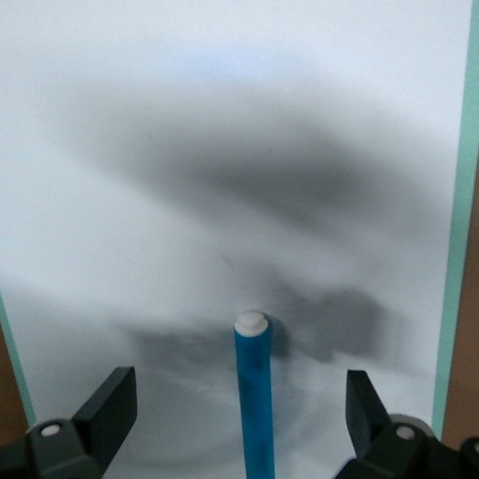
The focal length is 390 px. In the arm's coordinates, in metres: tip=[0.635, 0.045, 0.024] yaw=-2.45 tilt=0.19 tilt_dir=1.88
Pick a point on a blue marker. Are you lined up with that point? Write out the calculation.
Blue marker: pixel (252, 326)
Going straight down, the gripper lands at: (247, 364)
Offset right in the picture ≈ 0.003 m
Offset up in the picture ≈ 0.016 m
Picture right, in the arm's axes = (cos(yaw), sin(yaw)) = (cos(-2.45), sin(-2.45)) = (-0.770, -0.638)
Picture up, in the arm's axes = (-sin(yaw), cos(yaw)) = (0.638, -0.770)
Move = offset right · picture right + offset up · picture up = 0.003 · (-0.770, -0.638) + 0.016 · (0.638, -0.770) = (0.008, -0.014) m
Goal = tip + move = (0.635, 0.045) + (0.008, -0.014) = (0.643, 0.031) m
Distance to move = √(0.008² + (-0.014)²) = 0.016 m
Lined up (within 0.02 m)? 0.016 < 0.02, so yes
